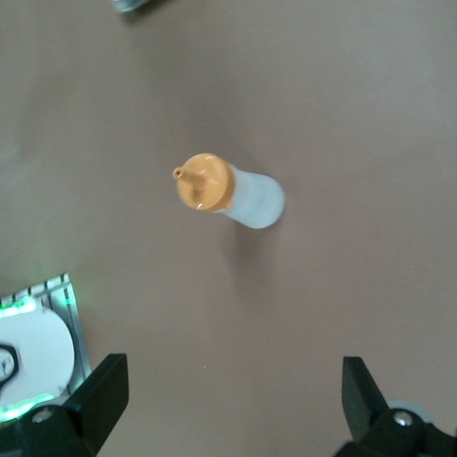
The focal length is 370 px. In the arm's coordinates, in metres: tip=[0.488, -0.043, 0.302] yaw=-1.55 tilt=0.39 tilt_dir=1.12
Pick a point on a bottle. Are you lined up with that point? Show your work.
Bottle: at (212, 186)
Where the gripper would land: (337, 290)
Gap right in the picture ≈ -0.088 m
Gap up in the picture ≈ 0.110 m
Picture right, in the arm's axes = (cos(yaw), sin(yaw)) = (cos(-1.55), sin(-1.55)) = (0.021, -1.000)
Picture up, in the arm's axes = (-sin(yaw), cos(yaw)) = (1.000, 0.021)
Move = gap right · picture right + gap up · picture up = -0.088 · (0.021, -1.000) + 0.110 · (1.000, 0.021) = (0.108, 0.090) m
Goal = tip + move = (0.488, -0.043) + (0.108, 0.090) = (0.596, 0.047) m
Distance to move = √(0.108² + 0.090²) = 0.141 m
Lined up (within 0.02 m)? 0.141 ≥ 0.02, so no
